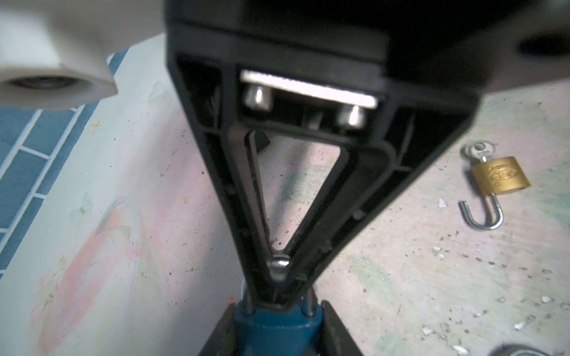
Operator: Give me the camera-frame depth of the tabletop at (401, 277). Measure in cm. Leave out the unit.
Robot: 13.4
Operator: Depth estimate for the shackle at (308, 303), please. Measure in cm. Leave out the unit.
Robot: 8.1
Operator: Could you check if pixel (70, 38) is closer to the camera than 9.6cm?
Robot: Yes.
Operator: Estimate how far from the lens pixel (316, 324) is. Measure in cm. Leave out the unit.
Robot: 7.9
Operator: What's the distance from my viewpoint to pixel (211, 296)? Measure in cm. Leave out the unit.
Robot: 17.7
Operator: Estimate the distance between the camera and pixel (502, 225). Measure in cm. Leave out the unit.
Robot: 12.5
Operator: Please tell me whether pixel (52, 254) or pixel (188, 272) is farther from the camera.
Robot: pixel (52, 254)
